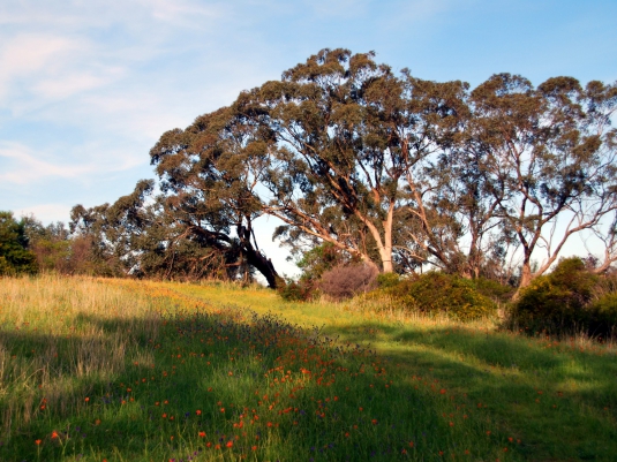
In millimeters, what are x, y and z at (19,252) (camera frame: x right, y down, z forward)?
(-11366, 859, 20564)

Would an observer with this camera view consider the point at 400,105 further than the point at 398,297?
Yes

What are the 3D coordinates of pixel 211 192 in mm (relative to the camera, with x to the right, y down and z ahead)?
(-5696, -2238, 31054)

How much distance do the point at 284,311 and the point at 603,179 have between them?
20936mm

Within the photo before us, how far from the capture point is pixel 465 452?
460 cm

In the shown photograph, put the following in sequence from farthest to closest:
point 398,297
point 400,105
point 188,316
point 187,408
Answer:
point 400,105 → point 398,297 → point 188,316 → point 187,408

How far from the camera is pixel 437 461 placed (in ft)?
14.7

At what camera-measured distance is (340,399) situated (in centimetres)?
599

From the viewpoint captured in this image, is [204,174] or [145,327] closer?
[145,327]

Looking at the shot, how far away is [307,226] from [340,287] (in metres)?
10.9

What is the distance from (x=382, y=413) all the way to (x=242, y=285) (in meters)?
28.6

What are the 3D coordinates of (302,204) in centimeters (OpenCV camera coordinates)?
(-35, -160, 3194)

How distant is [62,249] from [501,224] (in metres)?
28.5

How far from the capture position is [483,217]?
32.2 metres

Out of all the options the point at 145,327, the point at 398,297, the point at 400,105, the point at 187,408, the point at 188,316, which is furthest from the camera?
the point at 400,105

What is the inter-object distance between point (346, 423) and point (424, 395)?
154 cm

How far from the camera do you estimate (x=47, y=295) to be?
476 inches

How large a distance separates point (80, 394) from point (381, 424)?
123 inches

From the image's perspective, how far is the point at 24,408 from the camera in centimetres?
502

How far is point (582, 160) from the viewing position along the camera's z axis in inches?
1145

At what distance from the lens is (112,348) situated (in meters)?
7.30

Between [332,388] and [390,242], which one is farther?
[390,242]

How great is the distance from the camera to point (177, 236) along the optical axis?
106 ft
